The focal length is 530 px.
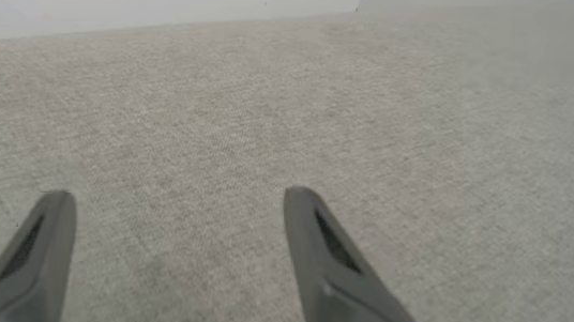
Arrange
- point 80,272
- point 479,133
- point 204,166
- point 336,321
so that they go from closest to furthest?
point 336,321 → point 80,272 → point 204,166 → point 479,133

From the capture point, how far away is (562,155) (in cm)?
23.4

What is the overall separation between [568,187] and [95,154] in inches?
6.73

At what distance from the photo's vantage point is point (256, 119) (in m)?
0.197

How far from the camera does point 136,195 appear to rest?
0.494ft

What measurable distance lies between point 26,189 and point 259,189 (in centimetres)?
7.0

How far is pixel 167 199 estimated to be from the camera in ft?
0.501

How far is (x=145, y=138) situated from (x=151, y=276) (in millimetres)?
56

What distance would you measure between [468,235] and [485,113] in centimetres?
8.9

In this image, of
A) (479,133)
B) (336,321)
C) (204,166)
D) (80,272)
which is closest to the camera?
(336,321)

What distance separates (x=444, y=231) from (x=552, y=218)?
45mm

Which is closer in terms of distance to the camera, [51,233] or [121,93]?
[51,233]

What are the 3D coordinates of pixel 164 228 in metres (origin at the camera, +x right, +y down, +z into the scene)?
(-0.034, 0.019, 0.144)

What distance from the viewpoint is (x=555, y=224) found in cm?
19.5

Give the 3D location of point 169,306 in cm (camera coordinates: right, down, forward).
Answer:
(-2.9, 3.5, 12.7)

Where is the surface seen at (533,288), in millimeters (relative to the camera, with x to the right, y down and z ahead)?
(69, 36, 167)

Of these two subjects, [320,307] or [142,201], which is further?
[142,201]

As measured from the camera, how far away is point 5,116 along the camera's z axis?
163 mm

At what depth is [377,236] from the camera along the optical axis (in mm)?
165

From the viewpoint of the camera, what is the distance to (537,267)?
17.5 centimetres

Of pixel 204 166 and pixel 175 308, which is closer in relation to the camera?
pixel 175 308

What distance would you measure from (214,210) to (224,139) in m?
0.035

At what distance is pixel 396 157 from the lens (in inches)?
7.89
